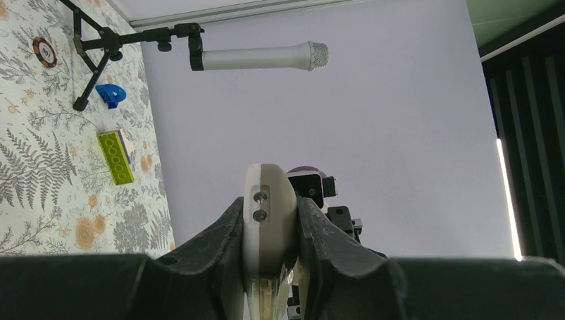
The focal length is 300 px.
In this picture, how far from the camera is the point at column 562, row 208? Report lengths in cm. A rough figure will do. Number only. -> 193
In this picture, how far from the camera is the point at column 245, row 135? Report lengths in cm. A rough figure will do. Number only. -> 84
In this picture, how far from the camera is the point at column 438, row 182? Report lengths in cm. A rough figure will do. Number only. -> 85
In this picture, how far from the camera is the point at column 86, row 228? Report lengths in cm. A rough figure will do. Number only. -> 44
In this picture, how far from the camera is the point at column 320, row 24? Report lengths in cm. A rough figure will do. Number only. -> 87
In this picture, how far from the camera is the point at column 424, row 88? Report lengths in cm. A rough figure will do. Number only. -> 87
